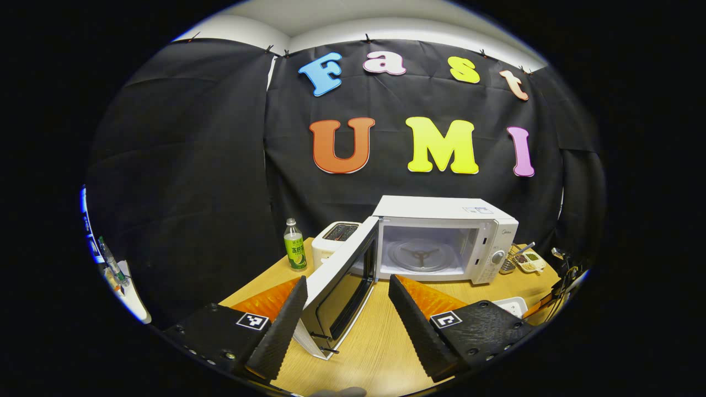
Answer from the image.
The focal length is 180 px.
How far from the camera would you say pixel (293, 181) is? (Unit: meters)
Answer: 0.81 m
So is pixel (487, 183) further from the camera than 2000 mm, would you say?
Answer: no
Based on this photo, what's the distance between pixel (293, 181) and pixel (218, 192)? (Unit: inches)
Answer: 14 in
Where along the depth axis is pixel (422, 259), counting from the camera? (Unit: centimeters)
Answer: 51 cm
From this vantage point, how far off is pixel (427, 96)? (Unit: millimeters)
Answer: 644 mm
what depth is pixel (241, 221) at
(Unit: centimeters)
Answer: 70 cm
